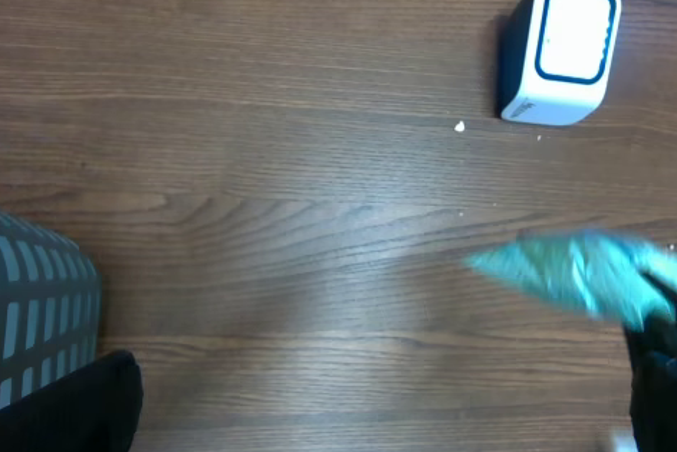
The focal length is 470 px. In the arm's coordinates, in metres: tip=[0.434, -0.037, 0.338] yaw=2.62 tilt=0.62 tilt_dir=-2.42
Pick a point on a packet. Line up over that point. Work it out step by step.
Packet: at (587, 272)
Where the gripper would land: (294, 294)
Error right in the picture ≈ 0.149 m
Error up in the picture ≈ 0.023 m
Picture right, in the arm's axes = (cos(yaw), sin(yaw)) = (cos(2.62), sin(2.62)) = (-0.867, 0.498)
Picture up, in the arm's axes = (-sin(yaw), cos(yaw)) = (-0.498, -0.867)
Move = error right * picture right + error up * picture up = 0.149 * (-0.867, 0.498) + 0.023 * (-0.498, -0.867) = (-0.141, 0.054) m
Goal = tip + move = (0.434, -0.037) + (-0.141, 0.054) = (0.293, 0.017) m
Distance to move = sqrt((-0.141)^2 + 0.054^2) = 0.151 m
Lined up before moving (within 0.02 m)? 0.151 >= 0.02, so no
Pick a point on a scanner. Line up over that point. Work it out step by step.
Scanner: at (561, 48)
Where the gripper would land: (294, 294)
Error right in the picture ≈ 0.231 m
Error up in the picture ≈ 0.230 m
Picture right, in the arm's axes = (cos(yaw), sin(yaw)) = (cos(2.62), sin(2.62)) = (-0.867, 0.498)
Picture up, in the arm's axes = (-sin(yaw), cos(yaw)) = (-0.498, -0.867)
Move = error right * picture right + error up * picture up = 0.231 * (-0.867, 0.498) + 0.230 * (-0.498, -0.867) = (-0.315, -0.084) m
Goal = tip + move = (0.434, -0.037) + (-0.315, -0.084) = (0.119, -0.121) m
Distance to move = sqrt((-0.315)^2 + (-0.084)^2) = 0.326 m
Lined up before moving (within 0.02 m)? 0.326 >= 0.02, so no
